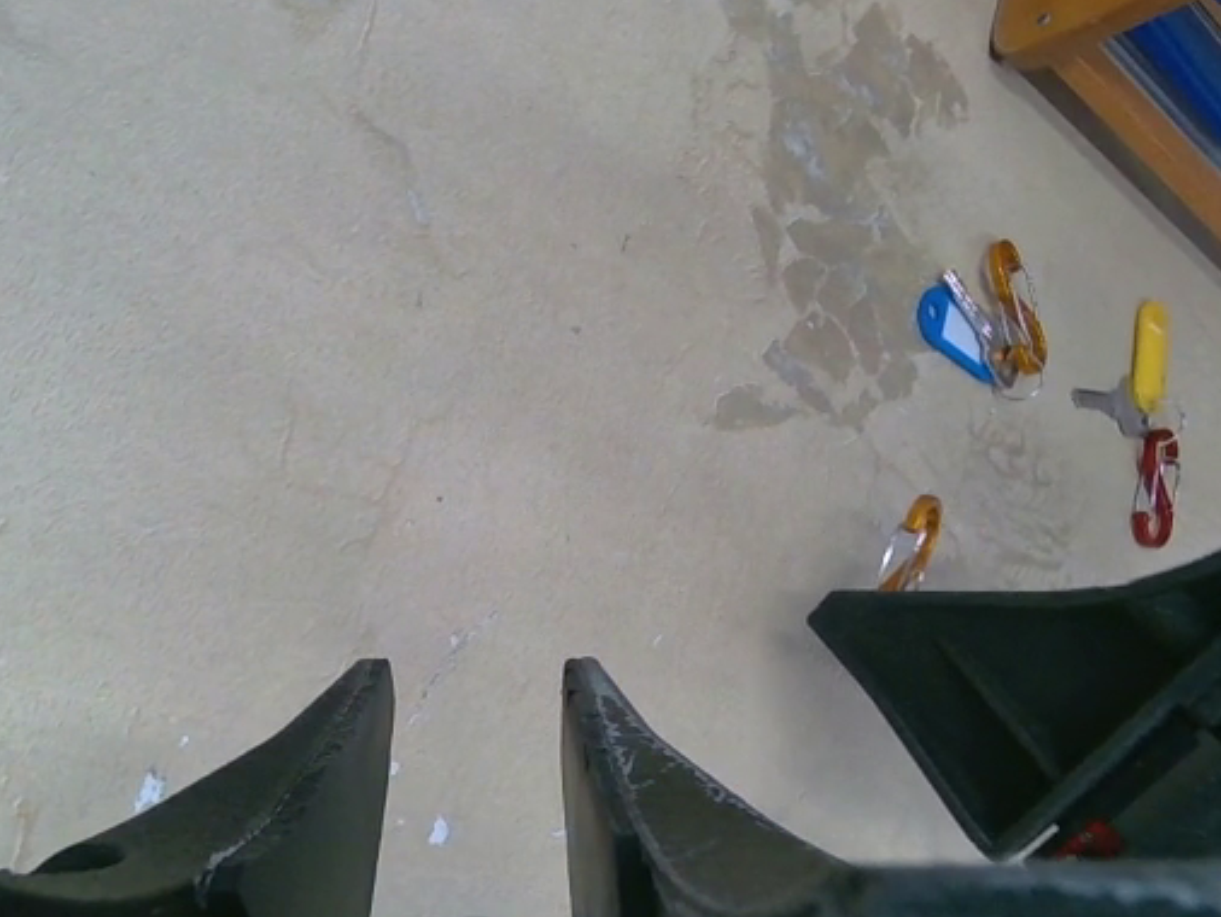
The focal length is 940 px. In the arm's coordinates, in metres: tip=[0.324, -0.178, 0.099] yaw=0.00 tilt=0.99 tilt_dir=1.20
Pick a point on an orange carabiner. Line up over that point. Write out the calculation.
Orange carabiner: pixel (910, 563)
Where the gripper would land: (316, 645)
Gap right in the image ≈ 0.208 m
Gap up in the image ≈ 0.022 m
Image right, in the arm's axes = (cos(yaw), sin(yaw)) = (cos(0.00), sin(0.00)) = (1.000, 0.000)
Image up, in the arm's axes = (-sin(yaw), cos(yaw)) = (0.000, 1.000)
Move = gap right × image right + gap up × image up = 0.208 × (1.000, 0.000) + 0.022 × (0.000, 1.000) = (0.208, 0.022) m
New position = tip + move = (0.324, -0.178) + (0.208, 0.022) = (0.532, -0.156) m
Distance to move = √(0.208² + 0.022²) = 0.209 m
Already lined up (within 0.02 m)? 0.209 ≥ 0.02, so no
